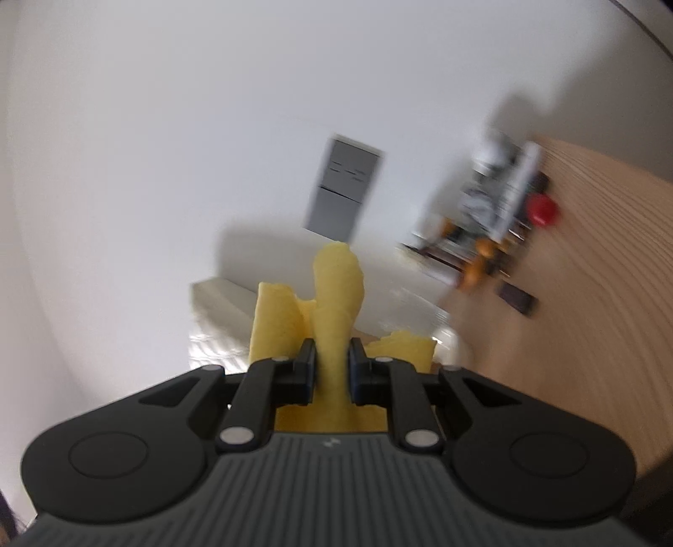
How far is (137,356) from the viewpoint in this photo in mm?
1003

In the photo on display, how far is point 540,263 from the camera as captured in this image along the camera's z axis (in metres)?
0.255

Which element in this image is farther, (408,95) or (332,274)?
(408,95)

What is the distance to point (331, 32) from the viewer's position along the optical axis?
0.383m

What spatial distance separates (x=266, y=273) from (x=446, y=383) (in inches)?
23.01

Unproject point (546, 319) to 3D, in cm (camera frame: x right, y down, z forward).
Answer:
(17.8, 3.9, 21.3)

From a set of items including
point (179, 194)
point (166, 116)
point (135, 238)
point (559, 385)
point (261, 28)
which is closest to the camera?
point (559, 385)

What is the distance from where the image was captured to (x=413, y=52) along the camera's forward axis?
0.370 metres

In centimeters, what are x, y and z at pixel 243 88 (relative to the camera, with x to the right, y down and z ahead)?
(-14.7, -31.5, 46.5)

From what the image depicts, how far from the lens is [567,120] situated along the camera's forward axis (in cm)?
33.8

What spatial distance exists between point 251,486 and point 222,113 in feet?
1.916

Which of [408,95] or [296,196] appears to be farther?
[296,196]

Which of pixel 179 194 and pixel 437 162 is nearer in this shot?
pixel 437 162

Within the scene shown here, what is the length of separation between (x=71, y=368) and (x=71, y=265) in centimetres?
80.3

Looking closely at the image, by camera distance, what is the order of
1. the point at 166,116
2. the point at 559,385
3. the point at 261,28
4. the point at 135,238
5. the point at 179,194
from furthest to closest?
the point at 135,238
the point at 179,194
the point at 166,116
the point at 261,28
the point at 559,385

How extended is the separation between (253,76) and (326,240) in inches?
12.60

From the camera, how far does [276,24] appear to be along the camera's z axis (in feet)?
1.288

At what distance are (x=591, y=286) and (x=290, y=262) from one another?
513 mm

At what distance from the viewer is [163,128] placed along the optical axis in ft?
1.774

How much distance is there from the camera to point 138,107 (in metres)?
0.529

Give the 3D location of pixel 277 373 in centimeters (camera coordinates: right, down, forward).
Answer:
(-1.5, 2.9, 8.8)

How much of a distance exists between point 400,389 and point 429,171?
44.1 centimetres

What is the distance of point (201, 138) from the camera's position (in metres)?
0.532
